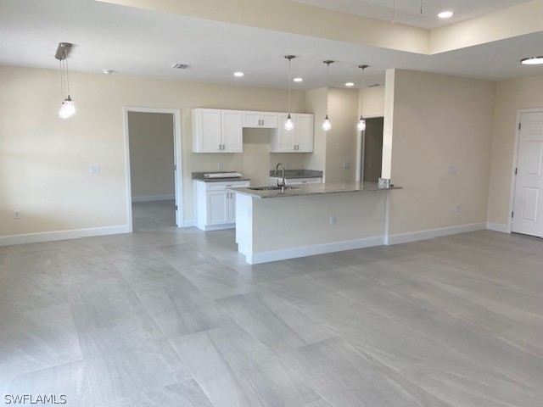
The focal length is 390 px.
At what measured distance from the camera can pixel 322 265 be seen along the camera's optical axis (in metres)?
4.96

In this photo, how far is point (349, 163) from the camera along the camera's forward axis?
8.07 metres

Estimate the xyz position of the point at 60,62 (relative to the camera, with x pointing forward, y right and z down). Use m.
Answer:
(5.38, -2.88, -1.93)

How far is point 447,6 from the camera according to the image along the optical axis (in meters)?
3.93

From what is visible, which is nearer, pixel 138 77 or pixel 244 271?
pixel 244 271

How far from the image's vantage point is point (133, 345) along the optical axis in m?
2.95

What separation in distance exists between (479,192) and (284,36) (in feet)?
16.4

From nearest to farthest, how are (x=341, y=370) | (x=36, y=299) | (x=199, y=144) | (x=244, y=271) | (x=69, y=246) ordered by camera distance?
1. (x=341, y=370)
2. (x=36, y=299)
3. (x=244, y=271)
4. (x=69, y=246)
5. (x=199, y=144)

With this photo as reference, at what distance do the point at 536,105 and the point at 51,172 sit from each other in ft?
25.5

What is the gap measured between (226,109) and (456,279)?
467 cm

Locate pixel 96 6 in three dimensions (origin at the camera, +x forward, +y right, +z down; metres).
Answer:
(3.13, -1.40, -1.57)

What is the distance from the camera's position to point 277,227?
16.9ft

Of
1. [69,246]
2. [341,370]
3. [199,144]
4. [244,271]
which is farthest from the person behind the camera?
[199,144]

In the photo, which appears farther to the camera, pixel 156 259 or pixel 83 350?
pixel 156 259

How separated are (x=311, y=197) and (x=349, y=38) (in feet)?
6.80

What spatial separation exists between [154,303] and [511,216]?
20.5 feet

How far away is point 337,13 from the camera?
4121 millimetres

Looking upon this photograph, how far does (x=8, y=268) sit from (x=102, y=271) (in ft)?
3.80

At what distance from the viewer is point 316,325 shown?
10.9 ft

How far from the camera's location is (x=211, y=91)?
709cm

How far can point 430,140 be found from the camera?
245 inches

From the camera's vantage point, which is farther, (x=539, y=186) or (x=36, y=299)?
(x=539, y=186)

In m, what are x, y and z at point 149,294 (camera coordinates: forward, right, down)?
(3.94, -1.22, 0.91)
